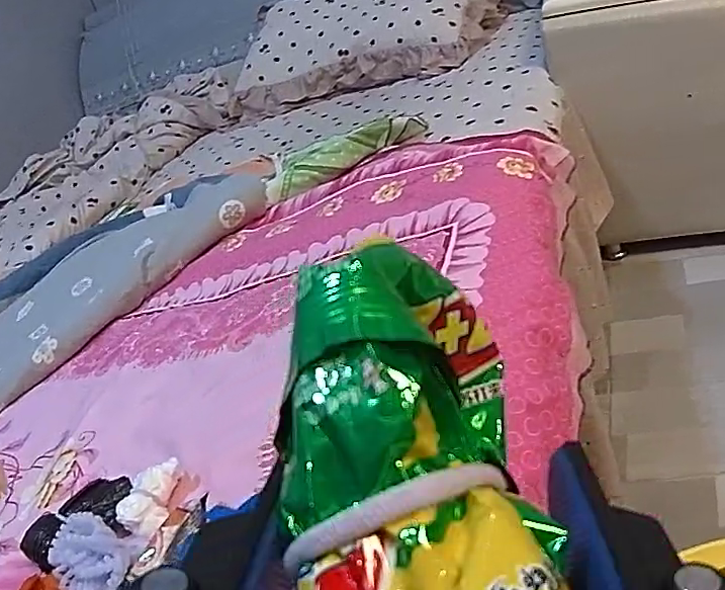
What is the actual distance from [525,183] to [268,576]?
686mm

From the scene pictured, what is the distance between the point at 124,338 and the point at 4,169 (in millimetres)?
1810

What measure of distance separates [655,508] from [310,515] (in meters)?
0.893

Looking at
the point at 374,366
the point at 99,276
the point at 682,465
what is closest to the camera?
the point at 374,366

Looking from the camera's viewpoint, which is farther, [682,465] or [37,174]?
[37,174]

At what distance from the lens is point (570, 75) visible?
1128 millimetres

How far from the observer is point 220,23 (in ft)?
6.992

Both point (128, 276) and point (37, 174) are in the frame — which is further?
point (37, 174)

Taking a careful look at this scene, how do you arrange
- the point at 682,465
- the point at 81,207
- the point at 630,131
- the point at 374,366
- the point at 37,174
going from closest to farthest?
1. the point at 374,366
2. the point at 682,465
3. the point at 630,131
4. the point at 81,207
5. the point at 37,174

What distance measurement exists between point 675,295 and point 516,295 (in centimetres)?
81.9

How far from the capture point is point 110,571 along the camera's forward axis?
14.83 inches

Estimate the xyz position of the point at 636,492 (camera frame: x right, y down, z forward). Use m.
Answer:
(0.418, 0.305, 0.859)

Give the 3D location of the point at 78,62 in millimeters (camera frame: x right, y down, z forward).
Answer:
(-1326, -1063, 2511)

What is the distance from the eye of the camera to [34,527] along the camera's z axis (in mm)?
473

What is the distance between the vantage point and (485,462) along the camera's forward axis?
0.100m

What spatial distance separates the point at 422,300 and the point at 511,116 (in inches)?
38.45

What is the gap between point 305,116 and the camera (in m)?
1.638

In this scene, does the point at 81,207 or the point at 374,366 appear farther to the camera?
the point at 81,207

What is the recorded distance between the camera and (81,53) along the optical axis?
2494 millimetres

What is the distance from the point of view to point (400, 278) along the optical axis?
127 mm

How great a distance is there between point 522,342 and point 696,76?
2.911 ft

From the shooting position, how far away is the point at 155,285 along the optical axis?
0.905 metres

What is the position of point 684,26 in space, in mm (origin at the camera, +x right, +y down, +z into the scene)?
(599, -521, 993)
